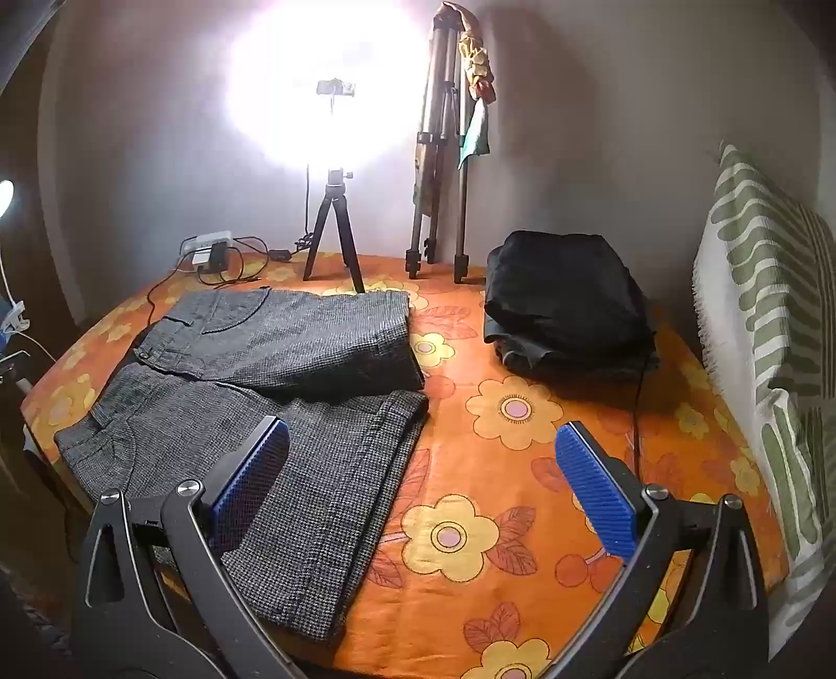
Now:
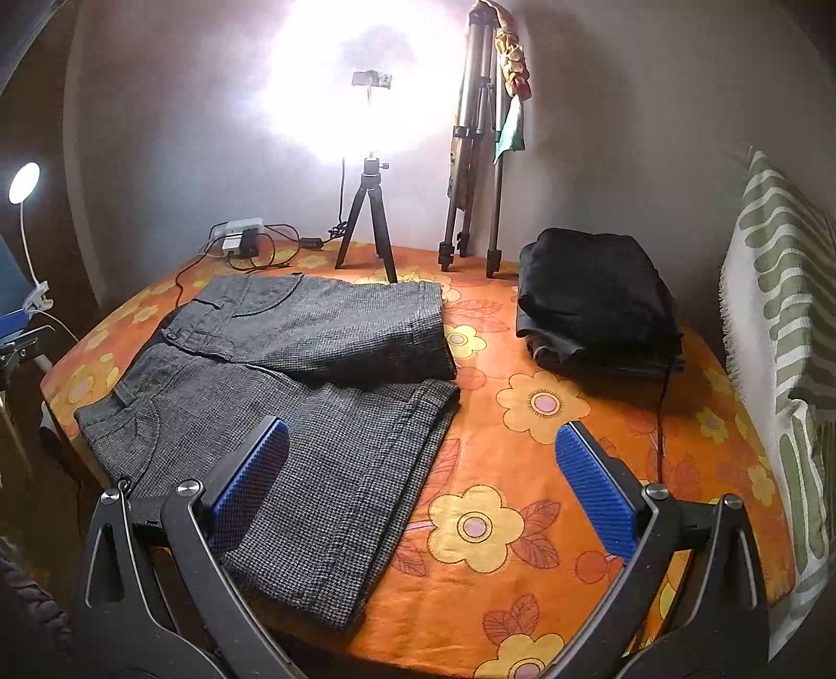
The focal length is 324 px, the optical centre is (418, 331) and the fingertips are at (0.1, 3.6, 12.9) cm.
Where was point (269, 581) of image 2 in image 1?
[249, 598]
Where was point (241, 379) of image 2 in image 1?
[212, 398]
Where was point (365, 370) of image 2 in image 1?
[333, 384]
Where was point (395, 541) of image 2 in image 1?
[369, 554]
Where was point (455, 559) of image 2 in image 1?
[431, 570]
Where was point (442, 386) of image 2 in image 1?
[410, 396]
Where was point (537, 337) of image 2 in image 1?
[505, 342]
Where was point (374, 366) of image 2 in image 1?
[342, 379]
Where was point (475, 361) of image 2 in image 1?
[444, 369]
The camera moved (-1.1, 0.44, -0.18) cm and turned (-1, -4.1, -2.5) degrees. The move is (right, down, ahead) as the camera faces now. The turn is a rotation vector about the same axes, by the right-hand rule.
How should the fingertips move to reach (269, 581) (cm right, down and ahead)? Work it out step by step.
Same point in image 1: (249, 598)
Lens distortion: too large to triangulate
Depth by eye ≈ 14.9 cm
Right of the camera ≈ -9.9 cm
Down from the camera ≈ 16.5 cm
From the fingertips = (right, down, depth) - fingertips = (-9.9, 16.5, 14.9) - (0.1, 3.6, 12.9) = (-10.0, 12.9, 2.0) cm
Between the fingers? no
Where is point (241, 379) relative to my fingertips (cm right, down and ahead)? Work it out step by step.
Same point in image 1: (212, 398)
Lens distortion: too large to triangulate
Depth by eye ≈ 29.3 cm
Right of the camera ≈ -18.1 cm
Down from the camera ≈ 4.9 cm
From the fingertips = (right, down, depth) - fingertips = (-18.1, 4.9, 29.3) - (0.1, 3.6, 12.9) = (-18.2, 1.3, 16.4) cm
Between the fingers? no
